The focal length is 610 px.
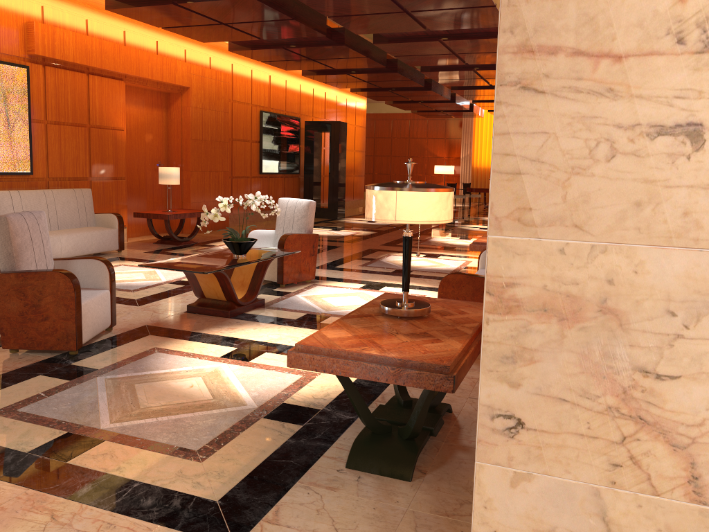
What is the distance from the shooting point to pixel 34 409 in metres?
3.35

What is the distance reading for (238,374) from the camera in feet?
13.1

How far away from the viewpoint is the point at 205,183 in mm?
12004

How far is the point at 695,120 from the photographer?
1.35 meters

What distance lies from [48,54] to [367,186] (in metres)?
7.19

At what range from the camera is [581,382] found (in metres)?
1.49

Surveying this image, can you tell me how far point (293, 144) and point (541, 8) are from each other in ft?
47.4

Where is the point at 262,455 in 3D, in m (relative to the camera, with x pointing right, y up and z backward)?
(-0.44, -1.01, -2.89)

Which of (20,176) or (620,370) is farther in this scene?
(20,176)

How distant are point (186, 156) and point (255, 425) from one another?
909 centimetres

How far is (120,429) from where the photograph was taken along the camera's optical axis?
123 inches

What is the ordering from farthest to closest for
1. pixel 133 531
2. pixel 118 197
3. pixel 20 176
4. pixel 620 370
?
1. pixel 118 197
2. pixel 20 176
3. pixel 133 531
4. pixel 620 370

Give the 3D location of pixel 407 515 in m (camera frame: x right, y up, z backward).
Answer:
(0.21, -1.08, -2.42)

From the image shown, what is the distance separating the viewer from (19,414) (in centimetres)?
328

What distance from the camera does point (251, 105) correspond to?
541 inches

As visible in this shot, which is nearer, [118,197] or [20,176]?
[20,176]

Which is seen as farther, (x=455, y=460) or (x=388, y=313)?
(x=388, y=313)

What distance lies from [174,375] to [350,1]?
5.01 m

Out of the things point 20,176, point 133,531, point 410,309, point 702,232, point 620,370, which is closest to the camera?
point 702,232

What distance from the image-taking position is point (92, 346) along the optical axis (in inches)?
177

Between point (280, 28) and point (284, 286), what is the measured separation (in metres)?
4.00

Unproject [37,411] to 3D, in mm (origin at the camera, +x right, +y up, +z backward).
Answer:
(-1718, -920, -3328)

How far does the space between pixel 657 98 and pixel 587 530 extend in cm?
106
